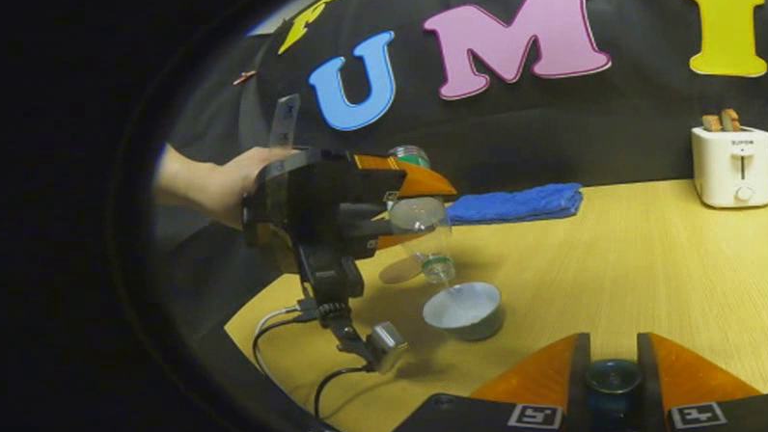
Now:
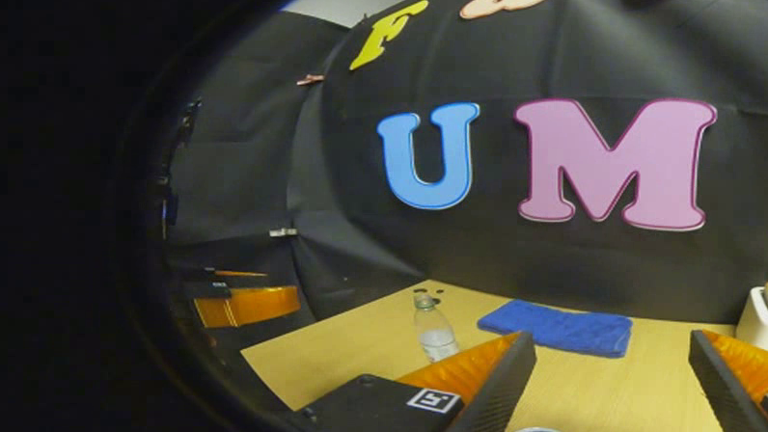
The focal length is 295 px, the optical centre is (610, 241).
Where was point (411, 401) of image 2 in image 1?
on the gripper
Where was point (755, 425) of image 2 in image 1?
on the gripper
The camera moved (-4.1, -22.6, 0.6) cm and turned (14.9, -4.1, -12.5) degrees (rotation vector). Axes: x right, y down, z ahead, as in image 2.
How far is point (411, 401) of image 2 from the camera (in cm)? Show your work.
In image 1: it moves with the camera, so can't triangulate
Estimated depth ≈ 5.9 cm
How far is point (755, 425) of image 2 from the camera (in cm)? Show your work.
In image 1: it moves with the camera, so can't triangulate
Estimated depth ≈ 6.0 cm
